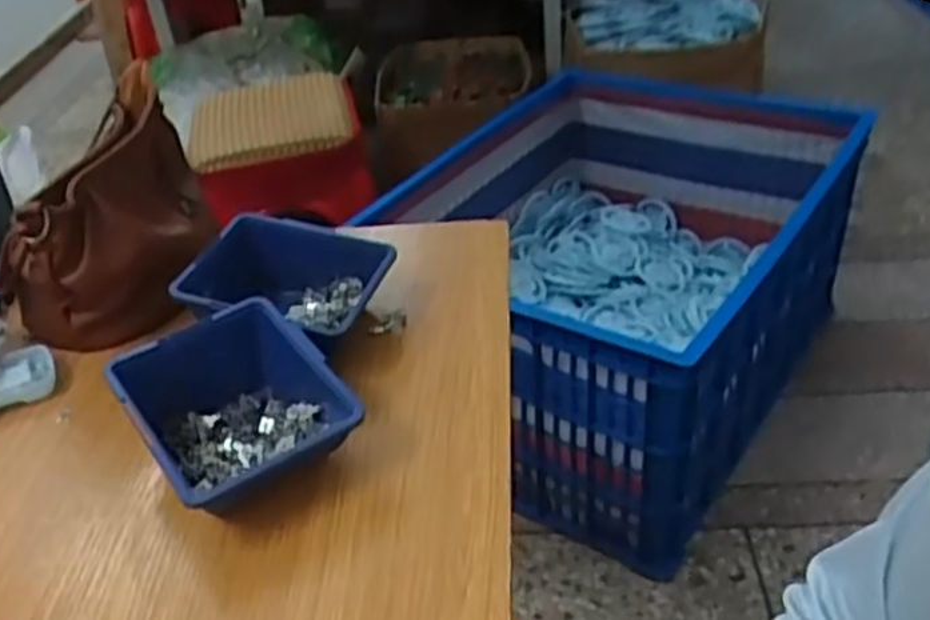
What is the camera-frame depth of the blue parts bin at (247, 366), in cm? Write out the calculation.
Edges: (145, 444), (320, 350)
Physical span across the view ≈ 12.8 cm
Span in pixels = √((320 − 145)² + (444 − 350)²) = 199 px
Focal length ≈ 910 px
Depth = focal length × physical span / span in pixels = 910 × 12.8 / 199 = 58.5 cm
